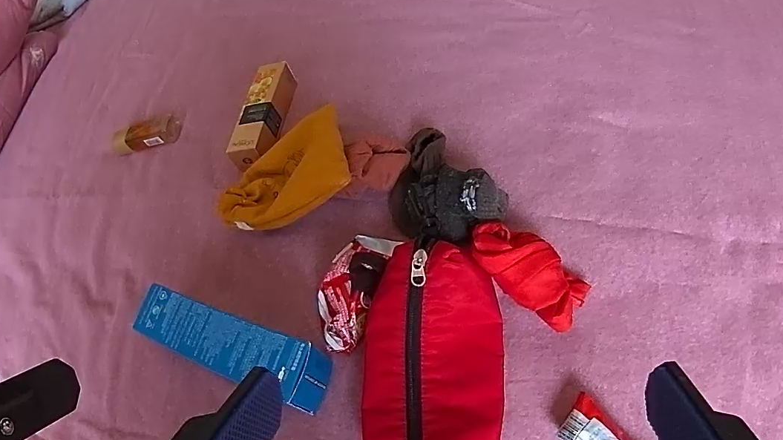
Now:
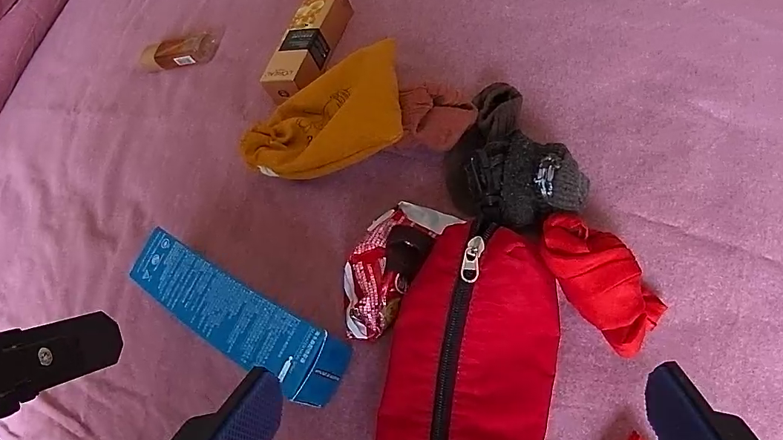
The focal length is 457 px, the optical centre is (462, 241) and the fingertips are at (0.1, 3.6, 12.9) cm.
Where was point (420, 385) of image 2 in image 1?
[392, 377]
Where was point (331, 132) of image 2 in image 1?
[292, 186]
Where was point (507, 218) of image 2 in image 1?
[444, 234]
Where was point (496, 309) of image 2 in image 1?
[444, 305]
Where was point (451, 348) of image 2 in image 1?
[413, 343]
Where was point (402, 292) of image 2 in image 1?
[367, 307]
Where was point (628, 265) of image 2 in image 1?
[547, 254]
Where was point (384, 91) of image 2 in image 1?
[331, 148]
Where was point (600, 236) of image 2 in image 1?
[522, 236]
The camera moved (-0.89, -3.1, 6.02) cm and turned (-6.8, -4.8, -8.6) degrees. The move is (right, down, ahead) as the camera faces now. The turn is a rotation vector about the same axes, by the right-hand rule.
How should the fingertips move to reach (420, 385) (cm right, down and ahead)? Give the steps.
Match in image 1: (392, 377)
Lens distortion: small
Without the rotation = (392, 377) rotated by (6.8, 4.8, 8.6) degrees = (417, 310)
Disparity in y = 310 − 385 = -75 px
Pixels from centre = 310 − 241 = 69 px
Depth = (focal length × move down − pixels from centre × move ahead) / disparity = (457 × (-3.1) − 69 × 6.02) / (-75) = (-1416.7 − 415.38) / (-75) = -1832.08 / (-75) = 24.4 cm
Right of the camera ≈ -2.3 cm
Down from the camera ≈ 8.0 cm
From the fingertips = (right, down, depth) − fingertips = (-2.3, 8.0, 24.4) − (0.1, 3.6, 12.9) = (-2.4, 4.4, 11.5) cm
Would closing now pinch that exact spot? no
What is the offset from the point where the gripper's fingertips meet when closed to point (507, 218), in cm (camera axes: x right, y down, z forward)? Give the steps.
Match in image 1: (444, 234)
Lens distortion: small
Without the rotation = (444, 234) rotated by (6.8, 4.8, 8.6) degrees = (488, 180)
Disparity in y = 180 − 218 = -38 px
Pixels from centre = 180 − 241 = -61 px
Depth = (focal length × move down − pixels from centre × move ahead) / disparity = (457 × (-3.1) − (-61) × 6.02) / (-38) = (-1416.7 − (-367.22)) / (-38) = -1049.48 / (-38) = 27.6 cm
Right of the camera = (x − centre x) × depth / focal length = (507 − 462) × 27.6 / 457 = 2.7 cm
Down from the camera = (y − centre y) × depth / focal length = (218 − 241) × 27.6 / 457 = -1.4 cm
From the fingertips = (right, down, depth) − fingertips = (2.7, -1.4, 27.6) − (0.1, 3.6, 12.9) = (2.6, -5.0, 14.7) cm
Would closing now pinch that exact spot? no
